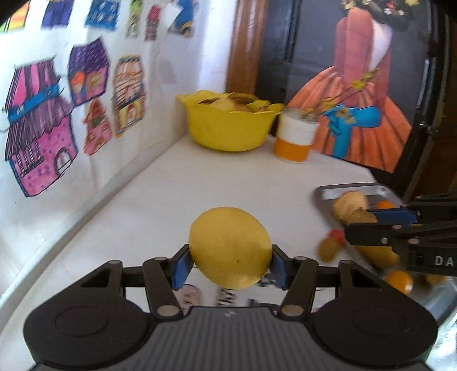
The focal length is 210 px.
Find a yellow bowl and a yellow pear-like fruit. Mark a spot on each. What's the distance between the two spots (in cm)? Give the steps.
Yellow bowl: pixel (230, 131), depth ≈ 36.2 cm
Yellow pear-like fruit: pixel (230, 247), depth ≈ 11.8 cm
Difference across the image ≈ 14.4 cm
Depth difference = 36.2 - 11.8 = 24.4 cm
Straight-line distance = sqrt(difference across the image^2 + depth difference^2) = sqrt(14.4^2 + 24.4^2) = 28.3 cm
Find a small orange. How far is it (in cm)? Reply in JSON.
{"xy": [399, 280], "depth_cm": 16.2}
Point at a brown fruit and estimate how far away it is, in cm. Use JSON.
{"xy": [329, 246], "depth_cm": 21.1}
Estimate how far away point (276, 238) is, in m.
0.239
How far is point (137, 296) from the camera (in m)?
0.153
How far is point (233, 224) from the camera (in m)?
0.127
